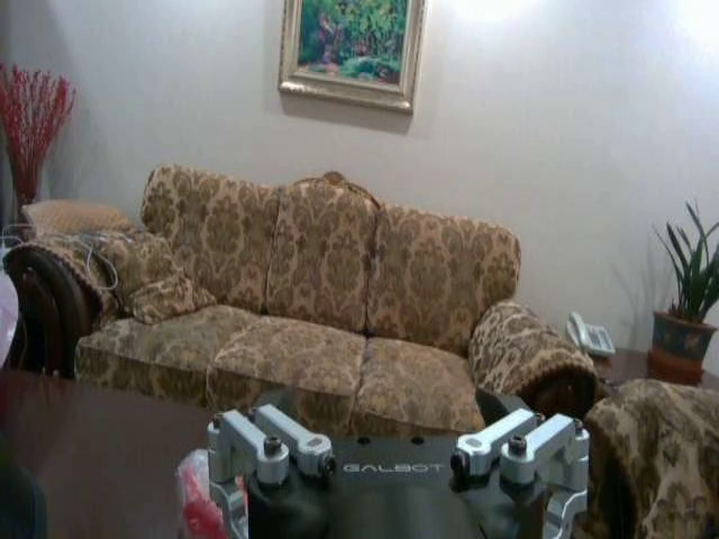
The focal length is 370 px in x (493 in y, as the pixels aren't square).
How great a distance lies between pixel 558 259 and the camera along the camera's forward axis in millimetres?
2173

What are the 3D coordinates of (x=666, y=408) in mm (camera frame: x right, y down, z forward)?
(871, 290, 1041)

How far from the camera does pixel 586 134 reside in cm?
207.8

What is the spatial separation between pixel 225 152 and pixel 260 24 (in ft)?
1.975

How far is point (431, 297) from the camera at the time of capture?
1.874 m

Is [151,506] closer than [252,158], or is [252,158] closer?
[151,506]

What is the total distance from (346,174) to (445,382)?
45.13 inches

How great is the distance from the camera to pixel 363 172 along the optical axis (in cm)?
220.3

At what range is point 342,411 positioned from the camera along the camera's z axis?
4.371 ft

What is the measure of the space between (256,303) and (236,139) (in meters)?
0.818

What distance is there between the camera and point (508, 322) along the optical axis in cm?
162.1

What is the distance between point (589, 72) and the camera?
204.0cm

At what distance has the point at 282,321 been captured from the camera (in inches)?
72.66

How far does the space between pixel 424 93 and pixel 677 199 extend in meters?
1.526

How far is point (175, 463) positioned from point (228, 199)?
137.5 cm

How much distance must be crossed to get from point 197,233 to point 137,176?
27.55 inches

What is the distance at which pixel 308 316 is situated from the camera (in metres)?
1.917

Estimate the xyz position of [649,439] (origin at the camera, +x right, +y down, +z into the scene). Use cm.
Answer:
(81.8, 35.6, 103.5)

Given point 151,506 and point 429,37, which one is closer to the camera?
point 151,506

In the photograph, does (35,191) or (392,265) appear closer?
(392,265)

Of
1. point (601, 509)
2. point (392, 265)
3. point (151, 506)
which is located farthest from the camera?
point (392, 265)

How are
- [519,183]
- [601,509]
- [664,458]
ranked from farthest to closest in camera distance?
1. [519,183]
2. [601,509]
3. [664,458]

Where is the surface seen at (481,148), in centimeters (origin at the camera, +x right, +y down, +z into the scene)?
(68.9, -55.0, 213.3)
